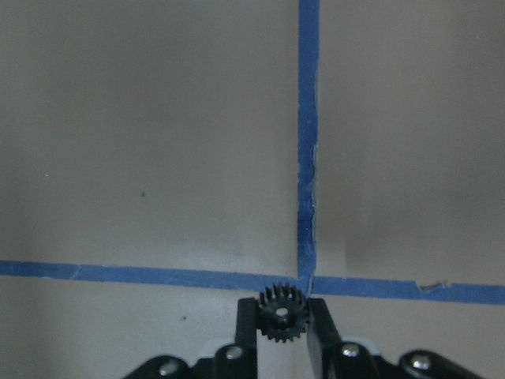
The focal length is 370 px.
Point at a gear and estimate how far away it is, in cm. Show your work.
Position in the image: (282, 309)
Edges: (281, 284), (284, 342)
Size in the image = √((284 − 281)² + (342 − 284)²) = 58 px
True size ≈ 2.3 cm
Depth = focal length × true size ÷ size in the image = 370 × 2.3 ÷ 58 = 14.7 cm
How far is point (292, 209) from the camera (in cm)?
19.2
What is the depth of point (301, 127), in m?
0.186
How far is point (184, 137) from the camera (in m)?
0.199
